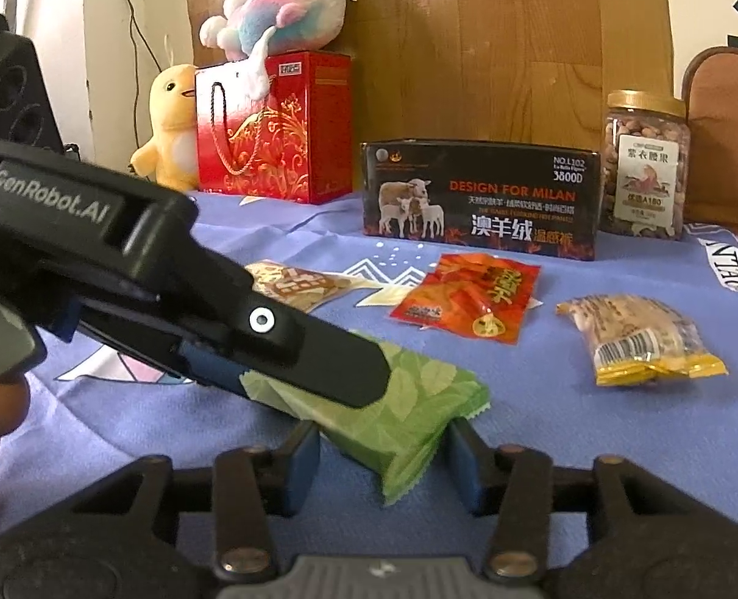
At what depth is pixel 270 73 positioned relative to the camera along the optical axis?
1.672ft

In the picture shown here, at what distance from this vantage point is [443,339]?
22.7 cm

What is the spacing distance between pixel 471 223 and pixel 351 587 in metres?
0.337

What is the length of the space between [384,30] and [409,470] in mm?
593

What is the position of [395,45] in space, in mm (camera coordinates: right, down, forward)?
(34, -346, 549)

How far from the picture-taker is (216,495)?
0.237 feet

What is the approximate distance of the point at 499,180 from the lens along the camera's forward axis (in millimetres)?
338

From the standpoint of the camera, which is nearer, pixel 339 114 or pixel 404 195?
pixel 404 195

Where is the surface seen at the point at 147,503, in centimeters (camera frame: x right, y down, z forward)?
(-3.9, 3.5, 6.7)

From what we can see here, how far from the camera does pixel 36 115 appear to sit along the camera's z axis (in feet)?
0.411

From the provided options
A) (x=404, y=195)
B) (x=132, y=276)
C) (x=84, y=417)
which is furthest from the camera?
(x=404, y=195)

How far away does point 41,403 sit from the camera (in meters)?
0.192

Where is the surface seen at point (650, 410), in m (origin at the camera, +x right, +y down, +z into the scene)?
(0.117, 0.045, 0.159)

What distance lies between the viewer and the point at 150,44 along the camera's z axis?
731mm

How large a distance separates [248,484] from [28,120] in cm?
15.2

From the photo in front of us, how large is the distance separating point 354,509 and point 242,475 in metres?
0.064

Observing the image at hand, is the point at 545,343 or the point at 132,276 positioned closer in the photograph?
the point at 132,276

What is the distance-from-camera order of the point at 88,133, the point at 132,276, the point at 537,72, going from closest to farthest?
the point at 132,276, the point at 537,72, the point at 88,133

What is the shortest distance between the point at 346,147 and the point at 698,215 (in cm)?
46.5

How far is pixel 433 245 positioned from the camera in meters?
0.360

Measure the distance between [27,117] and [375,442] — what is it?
16.9 cm

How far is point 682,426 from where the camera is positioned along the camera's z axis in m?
0.146

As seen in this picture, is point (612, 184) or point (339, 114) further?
point (339, 114)
